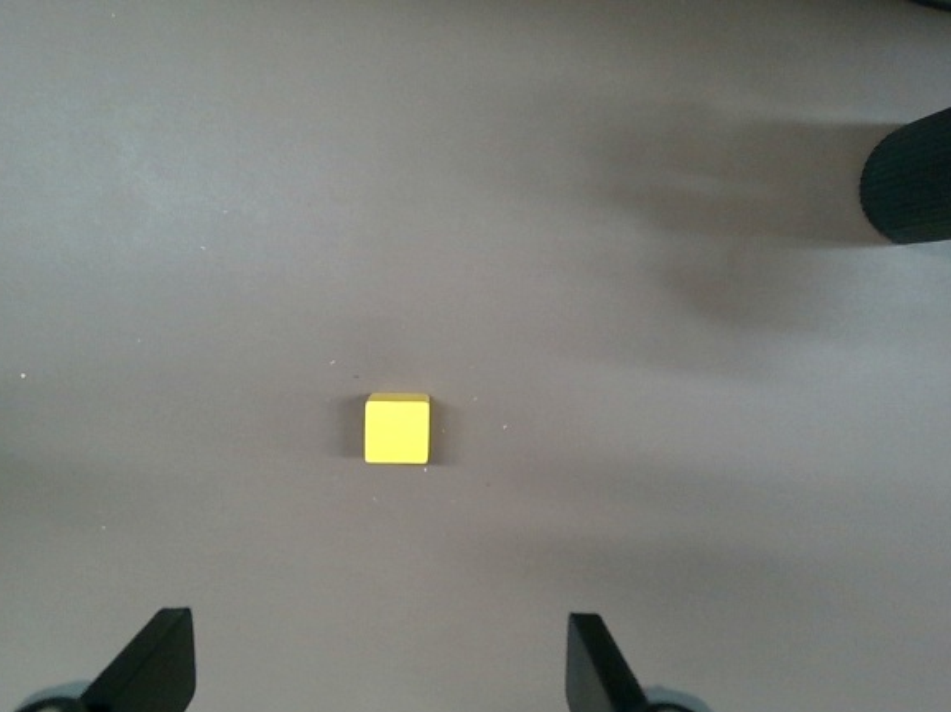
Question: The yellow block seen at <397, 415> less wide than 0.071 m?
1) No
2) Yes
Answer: 2

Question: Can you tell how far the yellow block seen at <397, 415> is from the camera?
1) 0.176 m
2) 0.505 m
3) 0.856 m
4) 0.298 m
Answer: 2

